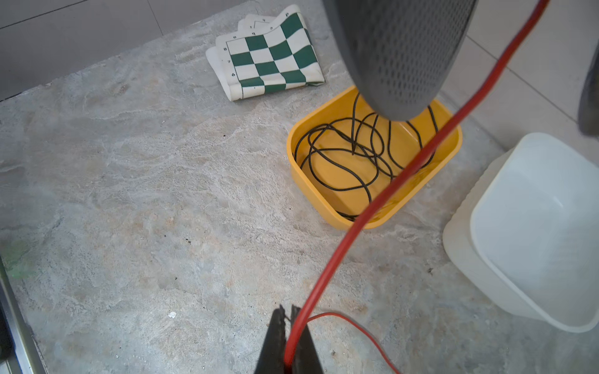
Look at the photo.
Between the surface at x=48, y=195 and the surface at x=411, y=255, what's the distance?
Roughly 51.6 cm.

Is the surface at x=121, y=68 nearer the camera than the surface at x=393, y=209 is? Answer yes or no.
No.

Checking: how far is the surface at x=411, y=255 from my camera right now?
Roughly 30.5 cm.

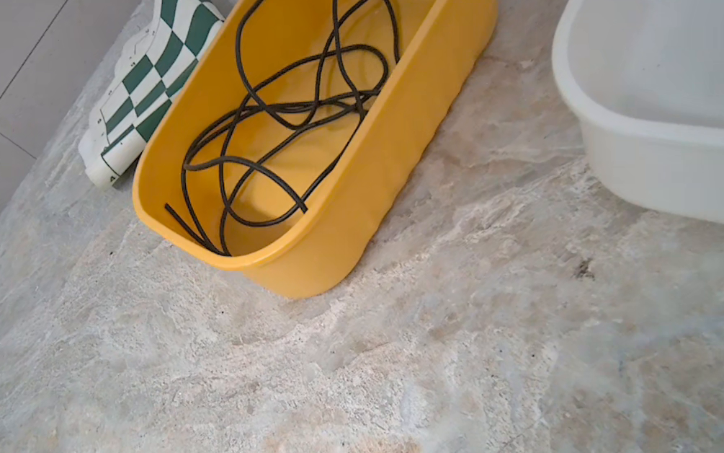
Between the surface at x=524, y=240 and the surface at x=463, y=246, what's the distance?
Roughly 3.1 cm.

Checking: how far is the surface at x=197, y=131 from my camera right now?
Roughly 34.6 cm.

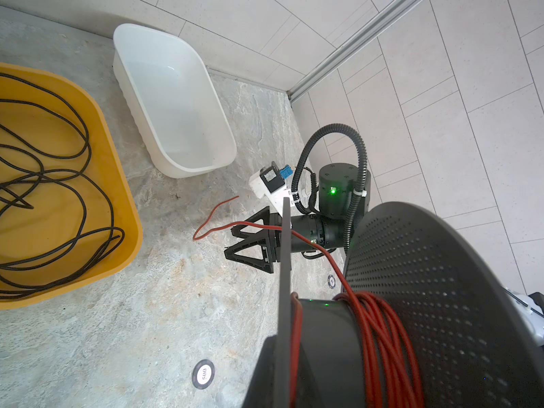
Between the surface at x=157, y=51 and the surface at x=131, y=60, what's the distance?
Roughly 5.0 cm.

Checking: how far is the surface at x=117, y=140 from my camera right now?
Roughly 38.9 cm.

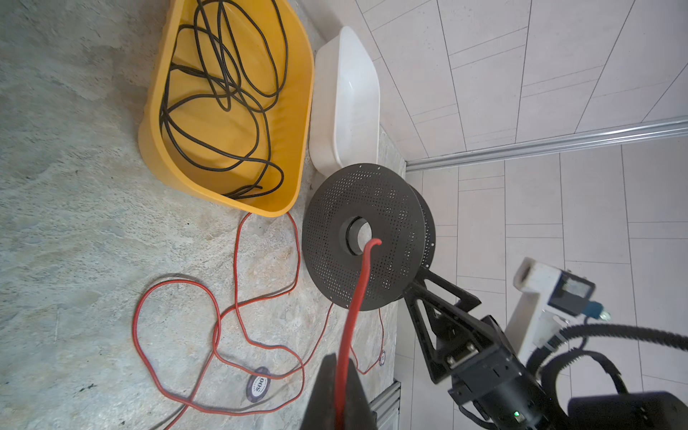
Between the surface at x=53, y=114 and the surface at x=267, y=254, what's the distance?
Roughly 23.1 cm.

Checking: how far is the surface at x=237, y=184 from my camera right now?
Roughly 29.8 cm.

